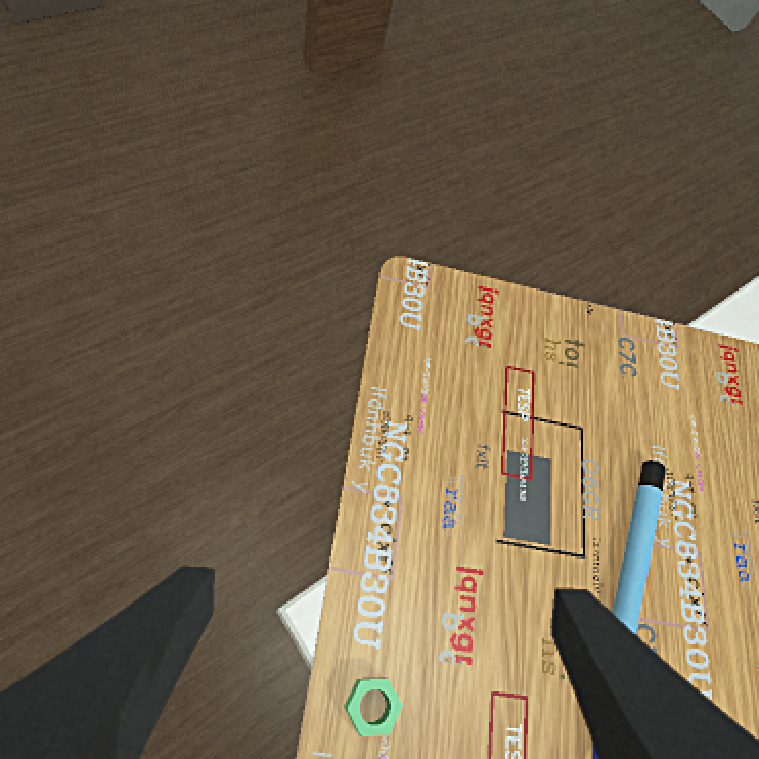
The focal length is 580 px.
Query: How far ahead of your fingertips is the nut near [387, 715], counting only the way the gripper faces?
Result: About 10.1 cm
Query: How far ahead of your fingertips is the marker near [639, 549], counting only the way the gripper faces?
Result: About 16.0 cm
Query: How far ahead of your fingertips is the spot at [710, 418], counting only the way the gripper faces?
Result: About 22.7 cm
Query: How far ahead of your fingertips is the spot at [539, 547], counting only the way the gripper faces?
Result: About 16.1 cm
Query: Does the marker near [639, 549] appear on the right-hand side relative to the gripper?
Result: Yes
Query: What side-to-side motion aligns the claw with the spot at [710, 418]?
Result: Right by 18.3 cm
